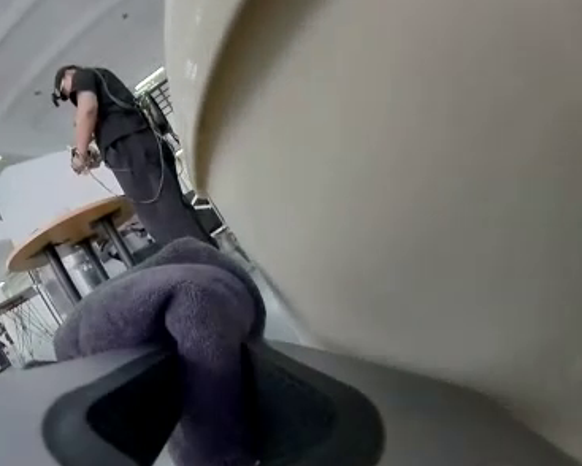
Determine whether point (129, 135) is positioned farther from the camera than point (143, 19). no
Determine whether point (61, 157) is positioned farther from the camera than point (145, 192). yes
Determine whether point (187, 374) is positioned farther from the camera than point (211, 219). no
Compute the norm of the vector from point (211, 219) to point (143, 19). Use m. approx. 5.75 m
